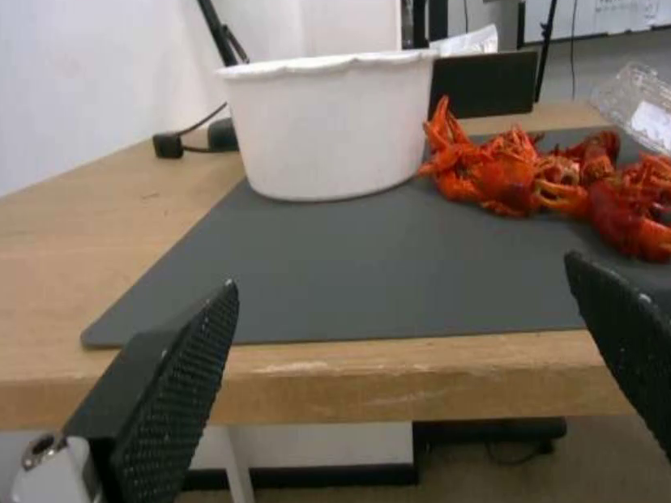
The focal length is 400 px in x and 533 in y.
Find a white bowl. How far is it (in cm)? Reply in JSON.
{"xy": [330, 130], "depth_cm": 32.5}
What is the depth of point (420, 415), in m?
0.176
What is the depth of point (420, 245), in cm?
26.5
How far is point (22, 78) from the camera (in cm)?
79.6
